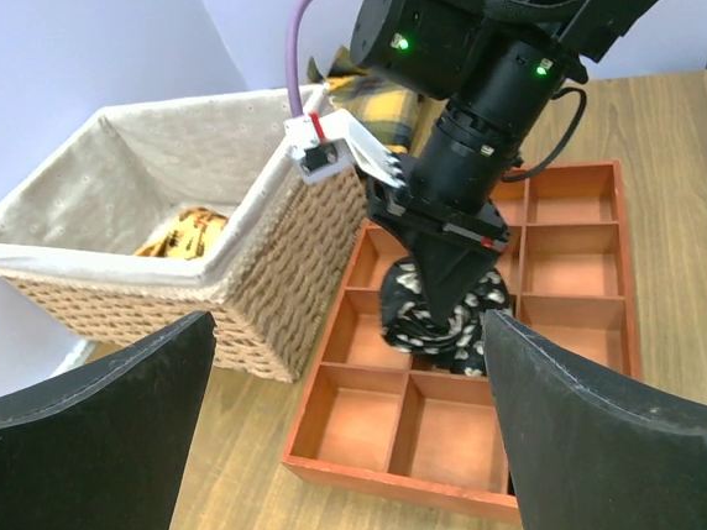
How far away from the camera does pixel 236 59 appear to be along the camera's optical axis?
88.3cm

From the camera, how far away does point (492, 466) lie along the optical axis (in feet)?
1.23

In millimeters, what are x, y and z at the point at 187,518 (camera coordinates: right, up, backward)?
(-148, -225, -432)

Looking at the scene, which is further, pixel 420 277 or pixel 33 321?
pixel 33 321

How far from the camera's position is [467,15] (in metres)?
0.25

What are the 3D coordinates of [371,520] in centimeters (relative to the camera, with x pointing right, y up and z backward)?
(1.4, -20.2, -38.1)

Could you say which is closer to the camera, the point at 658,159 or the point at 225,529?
the point at 225,529

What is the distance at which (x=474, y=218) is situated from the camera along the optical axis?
316 mm

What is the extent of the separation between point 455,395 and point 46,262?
1.285 ft

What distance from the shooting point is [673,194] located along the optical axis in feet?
1.61

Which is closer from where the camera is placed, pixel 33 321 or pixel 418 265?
pixel 418 265

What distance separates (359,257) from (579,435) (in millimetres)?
438

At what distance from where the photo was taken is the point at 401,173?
323 millimetres

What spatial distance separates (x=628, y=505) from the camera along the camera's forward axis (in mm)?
66

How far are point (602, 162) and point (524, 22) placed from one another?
0.29 meters

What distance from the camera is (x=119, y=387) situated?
0.313 feet

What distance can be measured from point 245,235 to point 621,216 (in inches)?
13.25

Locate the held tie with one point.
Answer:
[401, 314]
